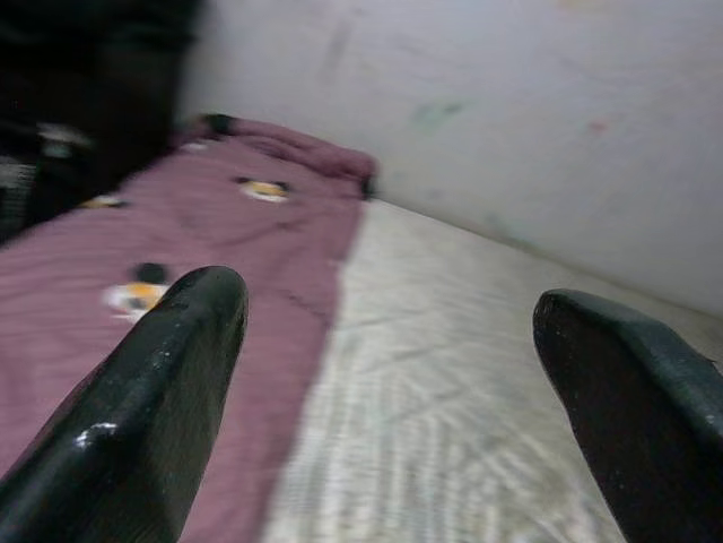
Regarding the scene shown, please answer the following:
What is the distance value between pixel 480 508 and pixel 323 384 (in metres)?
0.25

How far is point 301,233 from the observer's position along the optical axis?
3.012ft

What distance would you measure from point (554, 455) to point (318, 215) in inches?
25.56

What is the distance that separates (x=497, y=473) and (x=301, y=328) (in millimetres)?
330

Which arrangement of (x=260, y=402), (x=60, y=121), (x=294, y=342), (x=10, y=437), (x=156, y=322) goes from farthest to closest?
(x=60, y=121), (x=294, y=342), (x=260, y=402), (x=10, y=437), (x=156, y=322)

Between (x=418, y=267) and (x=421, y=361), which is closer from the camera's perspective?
(x=421, y=361)

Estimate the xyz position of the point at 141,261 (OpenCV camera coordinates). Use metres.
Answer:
(-0.340, -0.013, 0.694)

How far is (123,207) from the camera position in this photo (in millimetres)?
814

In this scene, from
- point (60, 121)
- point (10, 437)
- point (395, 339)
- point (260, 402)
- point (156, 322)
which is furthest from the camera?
point (60, 121)

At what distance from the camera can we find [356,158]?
1.20 m

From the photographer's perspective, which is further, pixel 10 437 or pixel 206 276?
pixel 10 437

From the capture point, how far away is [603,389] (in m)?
0.08

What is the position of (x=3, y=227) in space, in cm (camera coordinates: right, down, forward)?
(-81.5, -9.6, 102.6)

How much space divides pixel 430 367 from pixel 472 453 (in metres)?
0.16

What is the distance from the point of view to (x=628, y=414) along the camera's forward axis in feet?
0.23

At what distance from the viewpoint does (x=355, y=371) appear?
26.18 inches

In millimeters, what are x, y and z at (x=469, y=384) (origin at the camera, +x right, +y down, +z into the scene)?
(166, 181, 726)

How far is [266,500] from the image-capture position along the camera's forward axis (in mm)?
436

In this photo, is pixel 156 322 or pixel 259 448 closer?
pixel 156 322

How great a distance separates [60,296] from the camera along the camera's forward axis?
1.888ft

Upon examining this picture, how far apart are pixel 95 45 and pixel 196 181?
1.022 feet

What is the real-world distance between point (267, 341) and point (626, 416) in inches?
22.79

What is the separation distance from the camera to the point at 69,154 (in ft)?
3.31
